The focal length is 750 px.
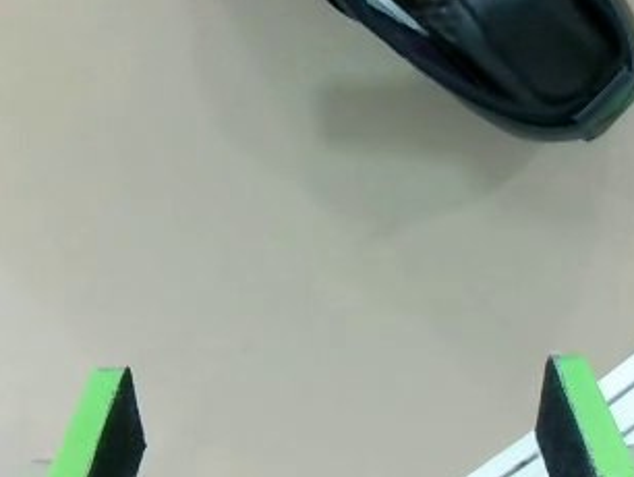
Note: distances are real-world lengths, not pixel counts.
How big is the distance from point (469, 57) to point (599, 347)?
0.599 feet

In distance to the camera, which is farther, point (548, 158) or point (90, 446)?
point (548, 158)

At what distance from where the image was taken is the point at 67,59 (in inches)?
14.03

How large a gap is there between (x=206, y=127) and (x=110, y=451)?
25.3 cm

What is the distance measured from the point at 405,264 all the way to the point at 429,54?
13.4cm

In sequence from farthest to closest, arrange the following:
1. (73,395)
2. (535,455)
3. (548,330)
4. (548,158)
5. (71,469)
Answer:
(535,455), (73,395), (548,330), (548,158), (71,469)

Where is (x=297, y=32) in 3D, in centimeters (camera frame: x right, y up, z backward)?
(-0.9, 9.3, -33.2)

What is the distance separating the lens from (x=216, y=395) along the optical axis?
401 mm

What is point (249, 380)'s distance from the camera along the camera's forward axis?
0.394 metres

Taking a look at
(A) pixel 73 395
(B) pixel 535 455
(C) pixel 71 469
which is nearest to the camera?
(C) pixel 71 469

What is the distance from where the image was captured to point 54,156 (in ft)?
1.227

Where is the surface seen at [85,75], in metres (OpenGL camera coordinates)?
(-0.115, 0.079, -0.357)

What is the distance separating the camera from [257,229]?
36.6 centimetres

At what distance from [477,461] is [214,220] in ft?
0.614

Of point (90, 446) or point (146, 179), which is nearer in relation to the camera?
point (90, 446)

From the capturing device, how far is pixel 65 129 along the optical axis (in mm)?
368

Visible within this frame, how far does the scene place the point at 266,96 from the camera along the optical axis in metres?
0.345

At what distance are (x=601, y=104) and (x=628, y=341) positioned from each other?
0.161 m

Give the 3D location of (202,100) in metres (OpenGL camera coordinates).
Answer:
(-0.055, 0.065, -0.351)

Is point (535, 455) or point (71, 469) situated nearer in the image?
point (71, 469)

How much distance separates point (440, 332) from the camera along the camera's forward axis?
36.6 cm

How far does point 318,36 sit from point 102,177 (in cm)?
13.2

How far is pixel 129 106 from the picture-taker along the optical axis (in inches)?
14.10
